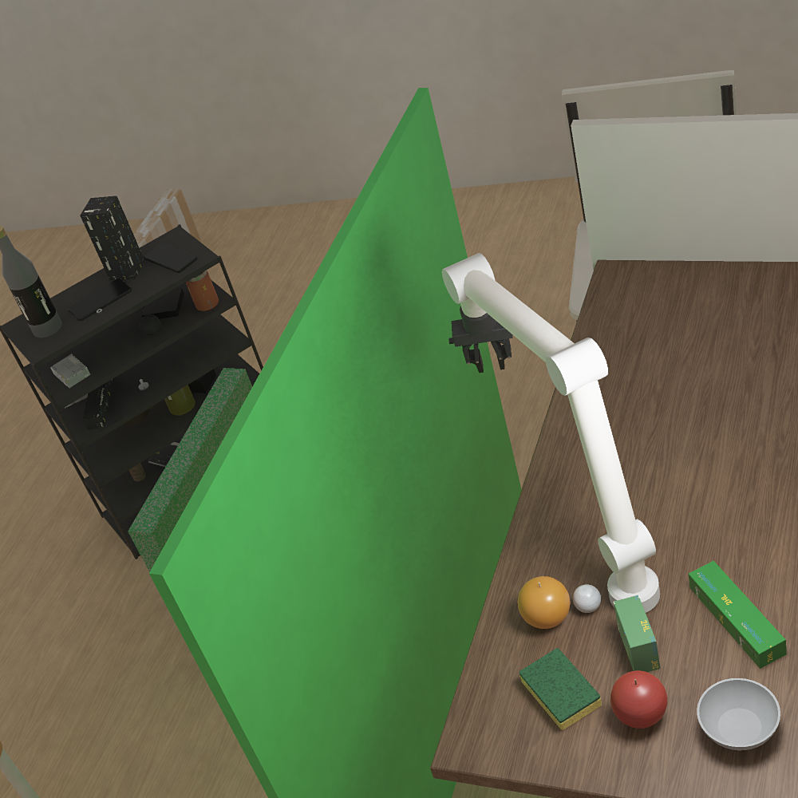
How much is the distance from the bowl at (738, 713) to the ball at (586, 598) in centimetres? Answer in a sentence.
A straight line from the bowl at (738, 713) to the ball at (586, 598) would be 28 centimetres long.
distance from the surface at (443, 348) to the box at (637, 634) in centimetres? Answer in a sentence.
The distance from the surface at (443, 348) to the box at (637, 634) is 94 centimetres.
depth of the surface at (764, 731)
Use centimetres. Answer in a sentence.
The surface at (764, 731) is at a depth of 180 centimetres.
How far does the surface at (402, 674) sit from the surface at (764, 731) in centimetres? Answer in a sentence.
The surface at (764, 731) and the surface at (402, 674) are 91 centimetres apart.
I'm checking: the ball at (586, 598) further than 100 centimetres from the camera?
Yes.
